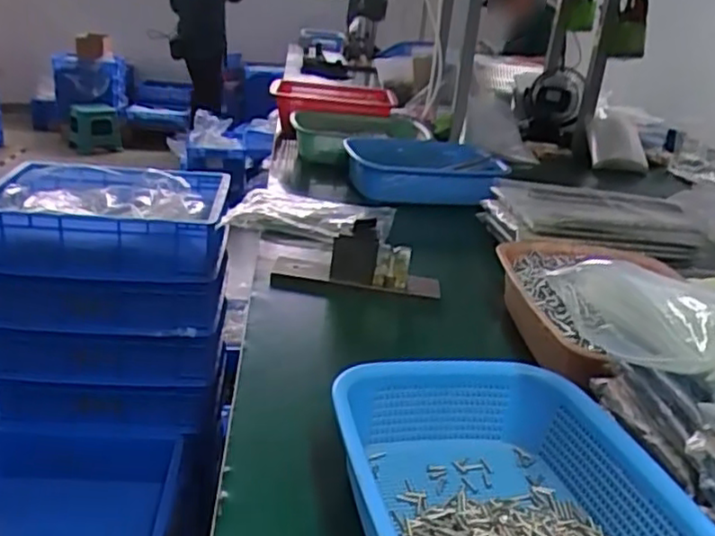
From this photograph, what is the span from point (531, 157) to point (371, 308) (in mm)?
882

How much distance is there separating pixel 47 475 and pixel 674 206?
114.9 cm

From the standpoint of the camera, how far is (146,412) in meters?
1.196

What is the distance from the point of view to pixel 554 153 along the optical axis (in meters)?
1.526

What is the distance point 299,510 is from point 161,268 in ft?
2.324

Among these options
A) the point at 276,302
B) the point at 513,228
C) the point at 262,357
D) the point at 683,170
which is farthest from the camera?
the point at 683,170

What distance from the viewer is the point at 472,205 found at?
1151mm

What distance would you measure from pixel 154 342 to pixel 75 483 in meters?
0.322

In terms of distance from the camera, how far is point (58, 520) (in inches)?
46.28

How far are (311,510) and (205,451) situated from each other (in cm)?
81.2

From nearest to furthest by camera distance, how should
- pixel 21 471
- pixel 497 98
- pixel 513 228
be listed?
pixel 513 228
pixel 21 471
pixel 497 98

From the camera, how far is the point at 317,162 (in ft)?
4.469

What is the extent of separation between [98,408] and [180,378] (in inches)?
6.50

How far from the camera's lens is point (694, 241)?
36.88 inches

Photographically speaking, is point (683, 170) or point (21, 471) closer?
point (21, 471)

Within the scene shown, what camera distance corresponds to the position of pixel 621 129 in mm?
1457

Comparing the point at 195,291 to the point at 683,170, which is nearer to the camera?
the point at 195,291

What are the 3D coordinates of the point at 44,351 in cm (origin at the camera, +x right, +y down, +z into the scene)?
(-55.0, 14.6, 113.5)

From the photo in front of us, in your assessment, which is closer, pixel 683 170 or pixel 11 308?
pixel 11 308

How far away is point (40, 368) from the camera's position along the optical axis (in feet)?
3.758

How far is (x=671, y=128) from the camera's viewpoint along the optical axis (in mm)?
1549

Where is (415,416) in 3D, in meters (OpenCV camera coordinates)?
(0.048, 0.122, 0.549)

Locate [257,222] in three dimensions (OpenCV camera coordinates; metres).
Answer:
(-0.152, -0.069, 1.003)
